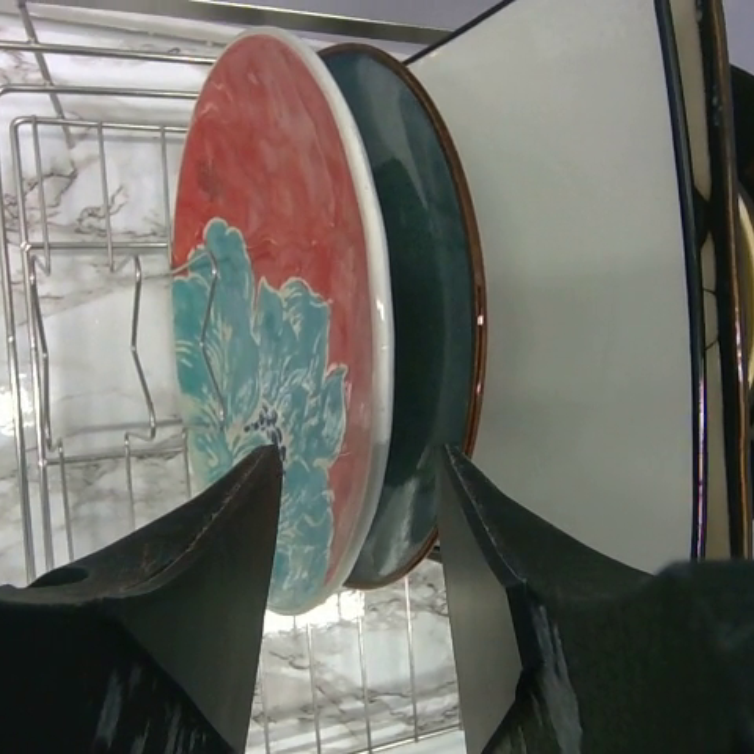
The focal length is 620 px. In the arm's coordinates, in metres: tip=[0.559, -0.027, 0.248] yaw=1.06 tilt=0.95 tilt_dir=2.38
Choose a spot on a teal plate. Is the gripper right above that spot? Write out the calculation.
Teal plate: pixel (437, 281)
Spot straight below the gripper: (285, 440)
Error right in the picture ≈ 0.032 m
Error up in the picture ≈ 0.050 m
Picture right, in the arm's axes = (cos(yaw), sin(yaw)) = (cos(1.06), sin(1.06)) = (0.489, 0.872)
Picture up, in the arm's axes = (-sin(yaw), cos(yaw)) = (-0.872, 0.489)
Move = error right * picture right + error up * picture up = 0.032 * (0.489, 0.872) + 0.050 * (-0.872, 0.489) = (-0.028, 0.052) m
New position = tip + move = (0.559, -0.027) + (-0.028, 0.052) = (0.531, 0.025) m
Length of the move = sqrt((-0.028)^2 + 0.052^2) = 0.059 m
Lined up (within 0.02 m)? 0.059 >= 0.02, so no
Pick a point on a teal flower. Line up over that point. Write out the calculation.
Teal flower: pixel (277, 393)
Spot straight below the gripper: (285, 440)
Error right in the picture ≈ 0.000 m
Error up in the picture ≈ 0.019 m
Picture right, in the arm's axes = (cos(yaw), sin(yaw)) = (cos(1.06), sin(1.06)) = (0.489, 0.872)
Picture up, in the arm's axes = (-sin(yaw), cos(yaw)) = (-0.872, 0.489)
Move = error right * picture right + error up * picture up = 0.000 * (0.489, 0.872) + 0.019 * (-0.872, 0.489) = (-0.017, 0.009) m
New position = tip + move = (0.559, -0.027) + (-0.017, 0.009) = (0.542, -0.018) m
Length of the move = sqrt((-0.017)^2 + 0.009^2) = 0.019 m
Lined up before the move (within 0.02 m)? 0.019 < 0.02, so yes
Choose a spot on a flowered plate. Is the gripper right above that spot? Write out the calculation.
Flowered plate: pixel (280, 286)
Spot straight below the gripper: (285, 440)
Error right in the picture ≈ -0.001 m
Error up in the picture ≈ 0.061 m
Picture right, in the arm's axes = (cos(yaw), sin(yaw)) = (cos(1.06), sin(1.06)) = (0.489, 0.872)
Picture up, in the arm's axes = (-sin(yaw), cos(yaw)) = (-0.872, 0.489)
Move = error right * picture right + error up * picture up = -0.001 * (0.489, 0.872) + 0.061 * (-0.872, 0.489) = (-0.054, 0.029) m
New position = tip + move = (0.559, -0.027) + (-0.054, 0.029) = (0.505, 0.002) m
Length of the move = sqrt((-0.054)^2 + 0.029^2) = 0.061 m
Lined up (within 0.02 m)? 0.061 >= 0.02, so no
